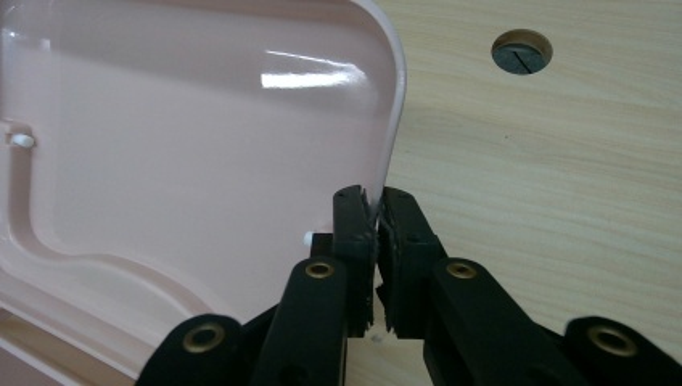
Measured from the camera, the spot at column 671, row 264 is 0.232 meters away.
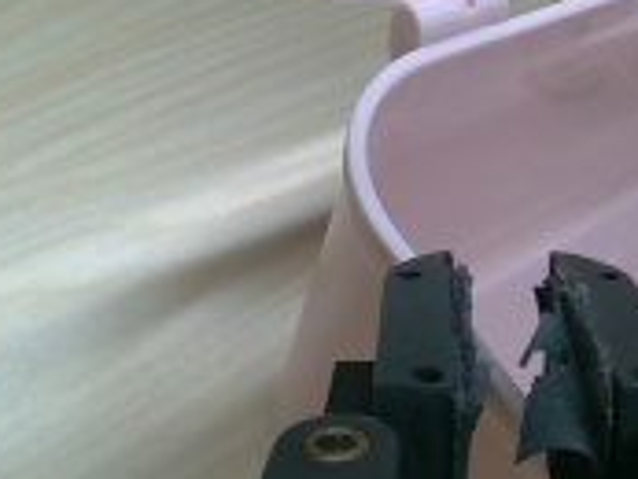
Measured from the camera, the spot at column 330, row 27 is 0.307 meters away.
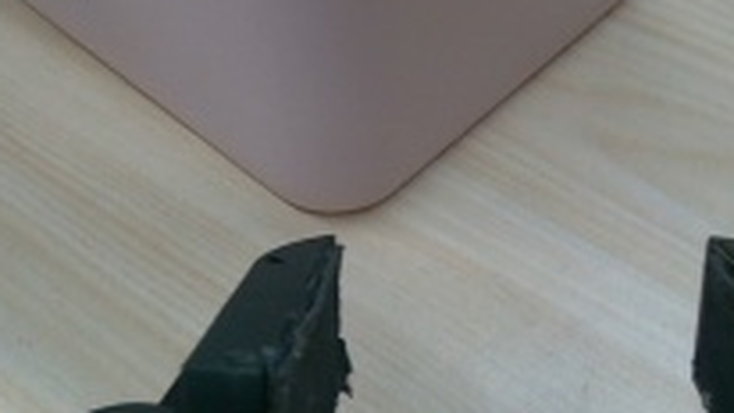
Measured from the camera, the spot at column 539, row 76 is 0.220 meters away.
